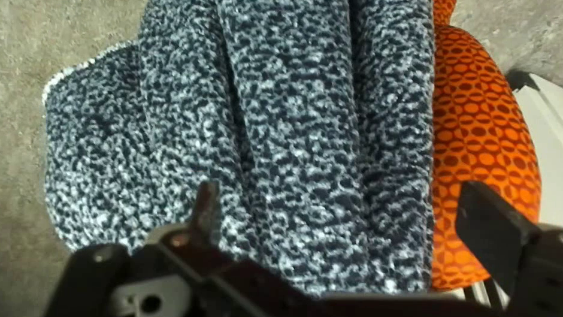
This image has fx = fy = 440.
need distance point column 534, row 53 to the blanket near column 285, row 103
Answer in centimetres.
114.3
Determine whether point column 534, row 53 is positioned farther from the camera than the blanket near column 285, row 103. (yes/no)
yes
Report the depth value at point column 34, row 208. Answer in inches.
75.5
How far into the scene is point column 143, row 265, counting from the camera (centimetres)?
11.2
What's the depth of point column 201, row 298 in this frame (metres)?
0.098
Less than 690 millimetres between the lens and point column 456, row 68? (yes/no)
yes
